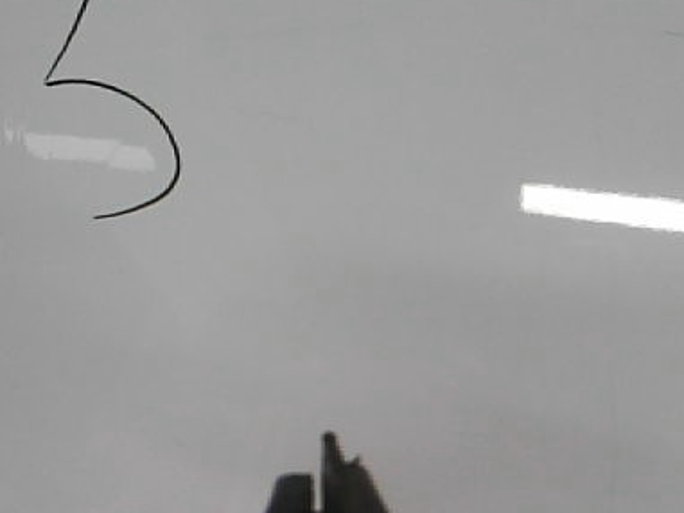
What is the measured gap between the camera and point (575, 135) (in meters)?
0.361

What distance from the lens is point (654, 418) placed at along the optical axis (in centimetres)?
35.2

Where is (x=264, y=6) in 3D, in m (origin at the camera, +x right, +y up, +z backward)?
(-0.034, 0.110, -0.395)

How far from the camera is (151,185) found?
40.9cm

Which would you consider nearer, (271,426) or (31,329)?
(271,426)

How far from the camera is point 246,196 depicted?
0.397 metres

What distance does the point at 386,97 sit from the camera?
1.249 ft

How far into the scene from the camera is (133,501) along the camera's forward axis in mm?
413

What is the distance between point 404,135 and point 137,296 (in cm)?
14.5

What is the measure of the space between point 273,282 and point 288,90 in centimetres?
8.5

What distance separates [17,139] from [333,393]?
197mm

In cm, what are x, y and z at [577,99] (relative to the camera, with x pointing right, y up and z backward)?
(9.4, 6.2, -36.1)

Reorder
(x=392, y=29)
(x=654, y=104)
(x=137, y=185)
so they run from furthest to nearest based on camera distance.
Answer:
(x=137, y=185)
(x=392, y=29)
(x=654, y=104)

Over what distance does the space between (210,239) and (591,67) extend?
0.581ft

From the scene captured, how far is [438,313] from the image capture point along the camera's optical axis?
375 mm

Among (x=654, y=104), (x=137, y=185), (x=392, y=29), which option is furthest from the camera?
(x=137, y=185)

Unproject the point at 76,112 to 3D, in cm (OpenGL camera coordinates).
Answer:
(-12.6, 6.8, -41.9)

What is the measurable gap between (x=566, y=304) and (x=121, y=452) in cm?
21.6

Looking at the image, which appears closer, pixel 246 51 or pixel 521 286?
pixel 521 286

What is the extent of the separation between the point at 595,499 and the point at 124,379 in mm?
216

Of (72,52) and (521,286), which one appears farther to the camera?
(72,52)

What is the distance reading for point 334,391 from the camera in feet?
1.268

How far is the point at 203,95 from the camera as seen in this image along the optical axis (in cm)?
40.2
